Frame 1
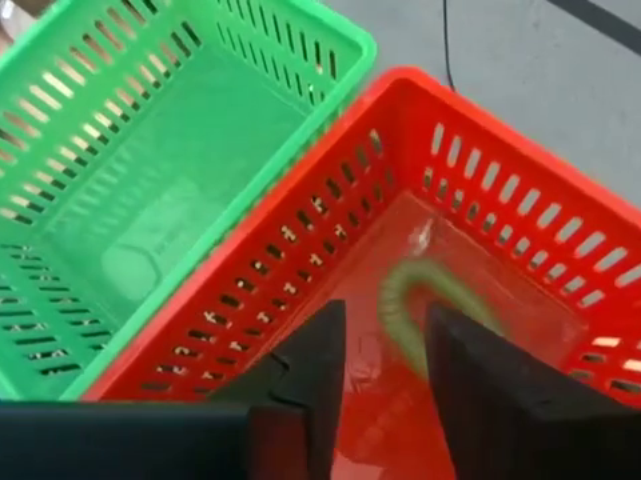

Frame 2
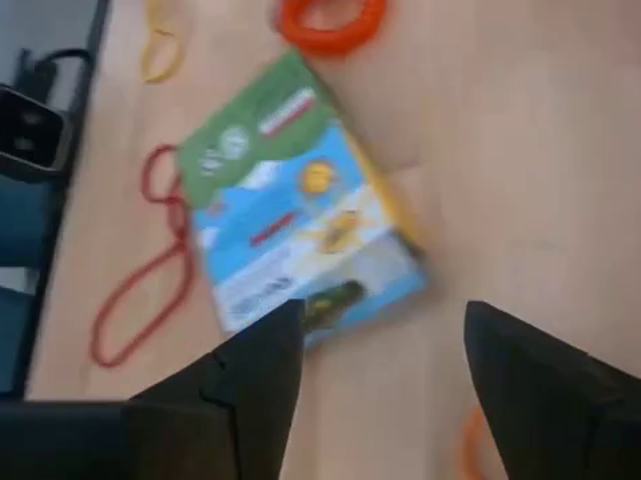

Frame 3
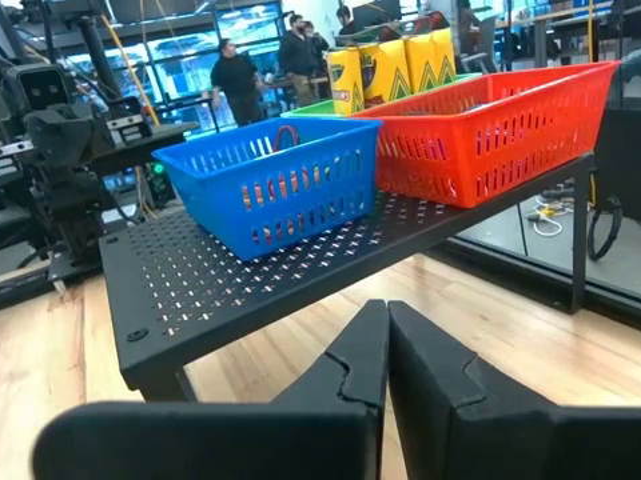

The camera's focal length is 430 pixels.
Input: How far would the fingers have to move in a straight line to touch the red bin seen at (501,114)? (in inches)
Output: The gap is 6.4 inches.
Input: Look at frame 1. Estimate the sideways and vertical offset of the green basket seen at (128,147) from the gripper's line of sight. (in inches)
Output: 4.6 inches to the left and 1.0 inches up, roughly.
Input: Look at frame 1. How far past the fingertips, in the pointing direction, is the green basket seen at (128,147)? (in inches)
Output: 4.4 inches from the fingertips.
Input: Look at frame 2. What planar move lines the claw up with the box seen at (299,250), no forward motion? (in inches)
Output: Jog 1.1 inches to the left and 0.0 inches up.
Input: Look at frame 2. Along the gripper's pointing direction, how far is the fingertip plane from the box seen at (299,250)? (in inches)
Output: About 1.7 inches along the axis.
